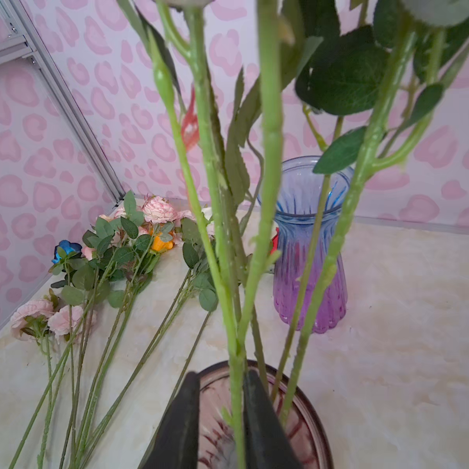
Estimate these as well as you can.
Operator: relative position of the green stem at (400, 57) wrt fingertips in gripper coords
Robot: right 0.066 m, up 0.099 m, forward 0.048 m
